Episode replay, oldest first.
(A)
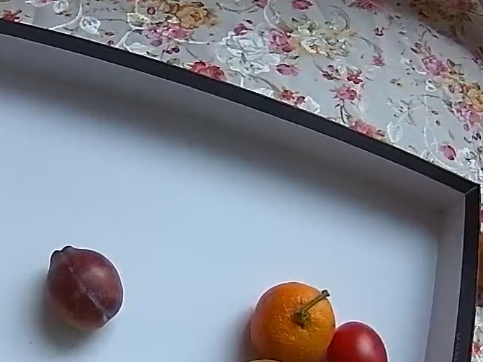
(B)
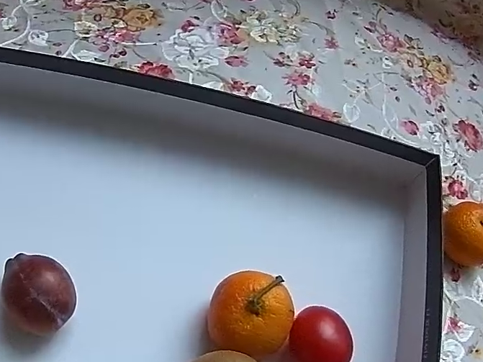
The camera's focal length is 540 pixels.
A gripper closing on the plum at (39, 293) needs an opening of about 1.4in.
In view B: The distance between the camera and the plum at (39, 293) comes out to 9.6in.
